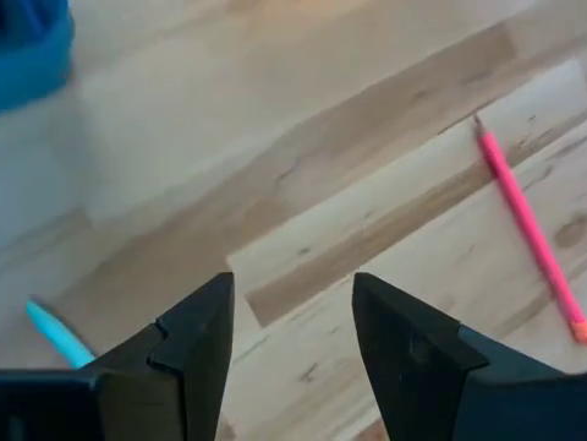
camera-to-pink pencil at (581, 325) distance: 28 cm
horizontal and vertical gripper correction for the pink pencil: right: 21 cm, then down: 11 cm
